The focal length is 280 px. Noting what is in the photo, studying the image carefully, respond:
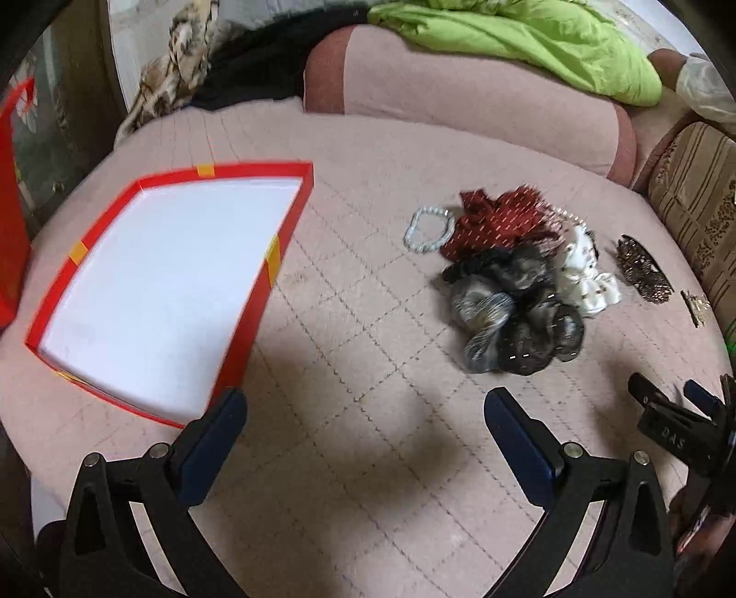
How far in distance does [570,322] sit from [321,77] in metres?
0.591

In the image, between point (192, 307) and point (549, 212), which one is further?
point (549, 212)

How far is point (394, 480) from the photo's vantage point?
0.128 metres

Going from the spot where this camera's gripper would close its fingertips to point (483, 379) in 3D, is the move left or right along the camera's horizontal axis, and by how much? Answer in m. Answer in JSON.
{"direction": "right", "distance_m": 0.075}

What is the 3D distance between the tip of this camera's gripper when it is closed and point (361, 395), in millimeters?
31

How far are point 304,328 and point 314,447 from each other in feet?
0.254

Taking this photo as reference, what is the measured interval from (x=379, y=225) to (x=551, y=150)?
490 mm

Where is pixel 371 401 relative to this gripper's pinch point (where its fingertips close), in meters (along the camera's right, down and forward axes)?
(0.004, 0.019, 0.024)

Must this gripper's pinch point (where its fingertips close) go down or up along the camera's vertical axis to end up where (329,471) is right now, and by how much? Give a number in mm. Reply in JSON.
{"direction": "down", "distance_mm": 51}

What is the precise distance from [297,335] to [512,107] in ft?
1.859

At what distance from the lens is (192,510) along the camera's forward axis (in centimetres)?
10.6

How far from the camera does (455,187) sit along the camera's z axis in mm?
294

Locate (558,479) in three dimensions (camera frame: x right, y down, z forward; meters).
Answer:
(0.053, 0.047, 0.054)

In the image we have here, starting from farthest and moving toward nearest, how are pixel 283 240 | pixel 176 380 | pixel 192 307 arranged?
1. pixel 283 240
2. pixel 192 307
3. pixel 176 380

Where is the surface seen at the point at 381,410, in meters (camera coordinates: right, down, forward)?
(0.009, 0.058, 0.152)

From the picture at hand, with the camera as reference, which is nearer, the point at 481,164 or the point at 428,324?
the point at 428,324

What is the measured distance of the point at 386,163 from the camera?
31.8 centimetres

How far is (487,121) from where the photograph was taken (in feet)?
1.401

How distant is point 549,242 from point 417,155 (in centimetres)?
22.1

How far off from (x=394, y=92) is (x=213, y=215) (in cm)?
42.4

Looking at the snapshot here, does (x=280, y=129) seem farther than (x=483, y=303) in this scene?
Yes

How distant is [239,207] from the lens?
245mm

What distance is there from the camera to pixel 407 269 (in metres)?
0.217

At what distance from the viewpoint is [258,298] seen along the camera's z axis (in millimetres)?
172

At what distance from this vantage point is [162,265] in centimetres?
20.0

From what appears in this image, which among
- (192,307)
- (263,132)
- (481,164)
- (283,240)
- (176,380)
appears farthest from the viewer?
(263,132)

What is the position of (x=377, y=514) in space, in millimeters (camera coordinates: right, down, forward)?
(6, 106, 117)
